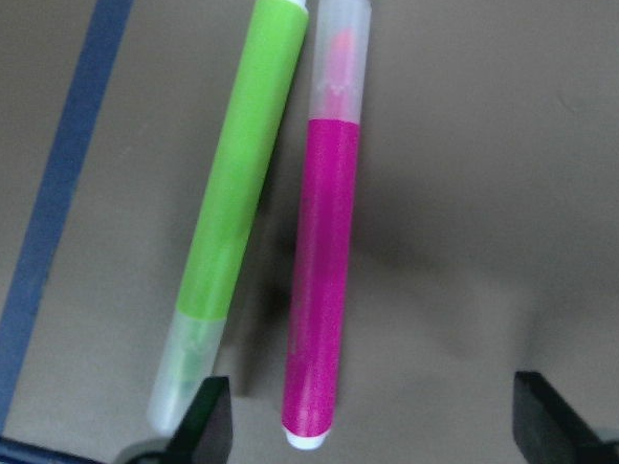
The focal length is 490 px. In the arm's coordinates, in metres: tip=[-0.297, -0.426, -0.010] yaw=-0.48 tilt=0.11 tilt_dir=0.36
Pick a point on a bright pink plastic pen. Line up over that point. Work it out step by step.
Bright pink plastic pen: pixel (344, 16)
Where the gripper would land: (368, 388)
Gap right in the picture ≈ -0.007 m
Gap up in the picture ≈ 0.116 m
Picture right, in the arm's axes = (cos(yaw), sin(yaw)) = (cos(-0.48), sin(-0.48)) = (0.887, -0.462)
Picture up, in the arm's axes = (-sin(yaw), cos(yaw)) = (0.462, 0.887)
Move = gap right · picture right + gap up · picture up = -0.007 · (0.887, -0.462) + 0.116 · (0.462, 0.887) = (0.047, 0.106) m
New position = tip + move = (-0.297, -0.426) + (0.047, 0.106) = (-0.250, -0.320) m
Distance to move = √(0.047² + 0.106²) = 0.116 m
Lined up already (within 0.02 m)? 0.116 ≥ 0.02, so no
